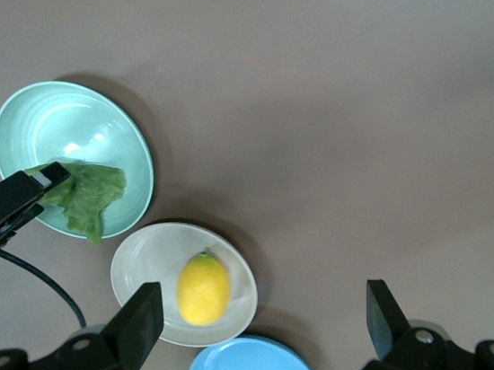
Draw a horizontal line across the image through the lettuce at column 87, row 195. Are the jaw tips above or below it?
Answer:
Below.
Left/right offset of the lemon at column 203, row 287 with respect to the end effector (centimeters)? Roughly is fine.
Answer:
Left by 8 centimeters.
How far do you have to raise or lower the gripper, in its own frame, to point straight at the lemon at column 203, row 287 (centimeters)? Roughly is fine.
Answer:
Down by 11 centimeters.
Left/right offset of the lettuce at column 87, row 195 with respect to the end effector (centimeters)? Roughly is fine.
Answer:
Left by 22 centimeters.
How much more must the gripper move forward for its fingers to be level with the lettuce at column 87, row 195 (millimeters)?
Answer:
About 233 millimeters.
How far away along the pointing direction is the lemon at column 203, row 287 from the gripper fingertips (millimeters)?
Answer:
About 219 millimeters.
